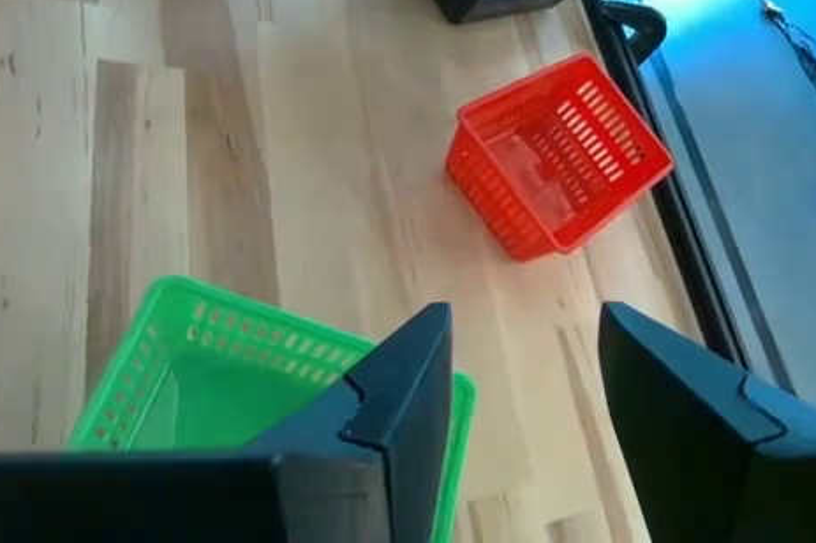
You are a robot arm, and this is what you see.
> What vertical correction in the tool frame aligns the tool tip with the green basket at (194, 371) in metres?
Shift 0.105 meters down to line up.
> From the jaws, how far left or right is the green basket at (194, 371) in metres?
Best guess: 0.147 meters to the left.
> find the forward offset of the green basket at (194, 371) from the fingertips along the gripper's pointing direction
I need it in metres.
Something like 0.135 meters.
